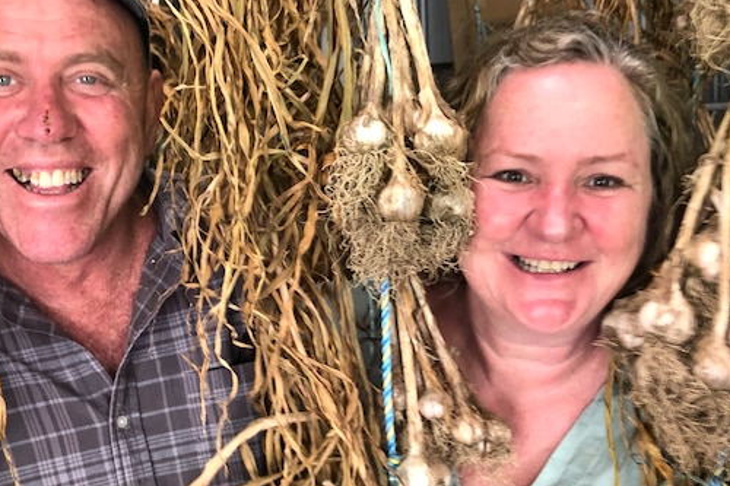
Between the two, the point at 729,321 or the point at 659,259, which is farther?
the point at 659,259

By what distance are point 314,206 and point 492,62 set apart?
29 cm

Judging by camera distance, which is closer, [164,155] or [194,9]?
[194,9]

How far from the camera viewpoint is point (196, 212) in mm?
786

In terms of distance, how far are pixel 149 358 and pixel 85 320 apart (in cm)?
10

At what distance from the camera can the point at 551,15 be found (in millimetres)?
1029

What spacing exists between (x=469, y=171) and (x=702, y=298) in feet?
0.81

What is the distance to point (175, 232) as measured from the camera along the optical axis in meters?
0.93

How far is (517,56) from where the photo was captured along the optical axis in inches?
35.9

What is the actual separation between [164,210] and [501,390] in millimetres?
453

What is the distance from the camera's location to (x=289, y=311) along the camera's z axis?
760mm

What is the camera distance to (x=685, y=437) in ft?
2.50

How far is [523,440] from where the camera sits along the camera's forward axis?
97cm

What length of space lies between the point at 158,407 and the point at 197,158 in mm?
302

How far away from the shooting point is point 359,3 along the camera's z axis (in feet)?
2.58

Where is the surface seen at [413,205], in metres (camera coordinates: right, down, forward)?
(0.04, -0.03, 0.72)

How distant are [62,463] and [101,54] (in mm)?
442

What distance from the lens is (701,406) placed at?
0.75 meters

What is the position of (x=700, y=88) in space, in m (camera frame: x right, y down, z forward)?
(0.34, -0.16, 0.88)

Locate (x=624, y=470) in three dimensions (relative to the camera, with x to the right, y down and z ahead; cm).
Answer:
(28, 24, 90)

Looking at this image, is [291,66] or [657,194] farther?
[657,194]
